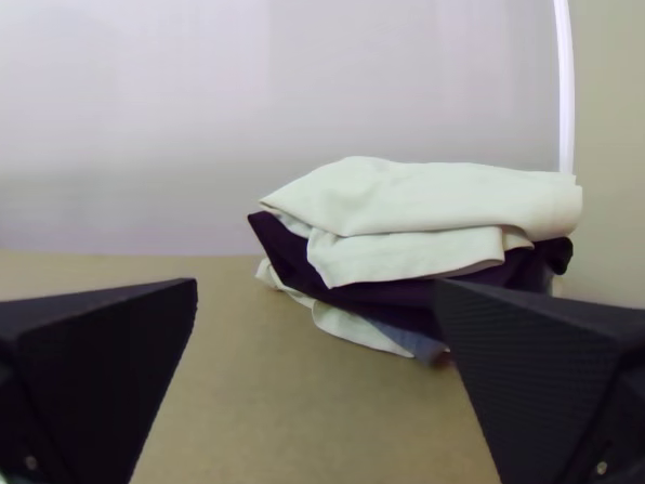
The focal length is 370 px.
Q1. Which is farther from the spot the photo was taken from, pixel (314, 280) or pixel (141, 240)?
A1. Pixel (141, 240).

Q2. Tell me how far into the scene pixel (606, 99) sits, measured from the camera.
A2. About 54.6 centimeters.

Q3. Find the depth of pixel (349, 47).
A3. About 55.3 centimeters.

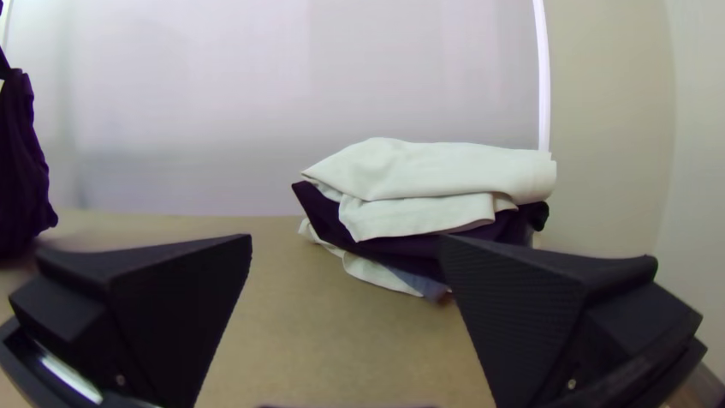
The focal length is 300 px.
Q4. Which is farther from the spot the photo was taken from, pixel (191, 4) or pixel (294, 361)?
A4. Pixel (191, 4).

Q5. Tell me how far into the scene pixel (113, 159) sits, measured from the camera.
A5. About 57.8 centimeters.

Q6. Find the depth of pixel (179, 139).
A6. About 58.1 centimeters.

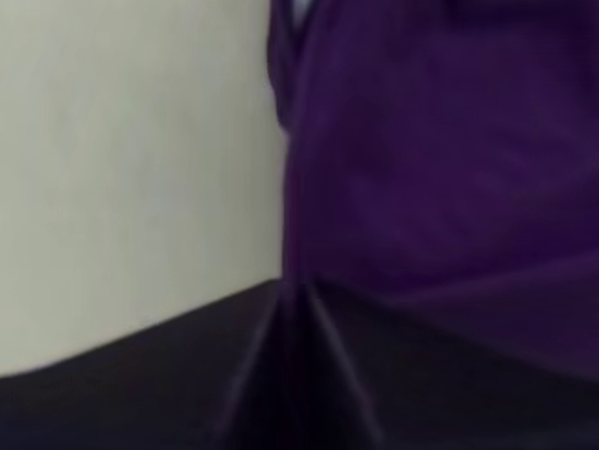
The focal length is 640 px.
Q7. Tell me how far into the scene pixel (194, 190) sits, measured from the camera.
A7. About 18.1 centimeters.

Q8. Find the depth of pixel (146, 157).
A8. About 18.0 centimeters.

